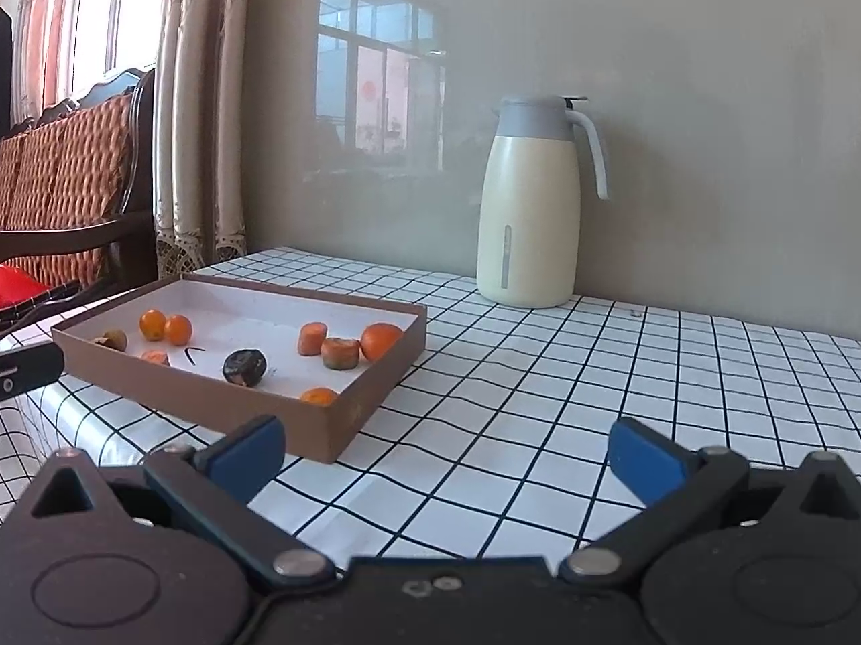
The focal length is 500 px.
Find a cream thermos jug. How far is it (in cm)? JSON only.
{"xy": [529, 210], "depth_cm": 60.3}
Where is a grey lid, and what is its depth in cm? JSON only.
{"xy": [526, 116], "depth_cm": 58.3}
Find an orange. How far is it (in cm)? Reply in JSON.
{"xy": [153, 322], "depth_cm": 47.0}
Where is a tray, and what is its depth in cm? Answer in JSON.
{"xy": [231, 313], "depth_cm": 55.9}
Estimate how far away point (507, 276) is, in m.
0.63
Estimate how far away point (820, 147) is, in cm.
51.8
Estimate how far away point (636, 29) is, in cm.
58.7
